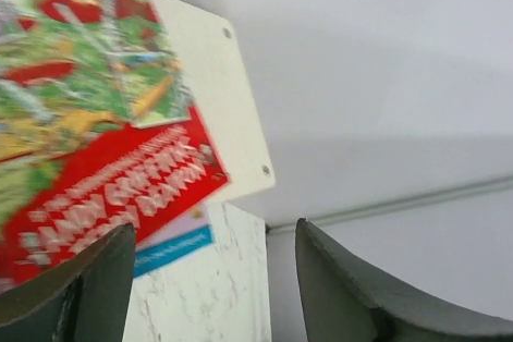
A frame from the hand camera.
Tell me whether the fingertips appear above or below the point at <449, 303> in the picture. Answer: above
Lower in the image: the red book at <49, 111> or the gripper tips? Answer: the gripper tips
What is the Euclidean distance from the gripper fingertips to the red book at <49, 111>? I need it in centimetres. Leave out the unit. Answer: 8.6
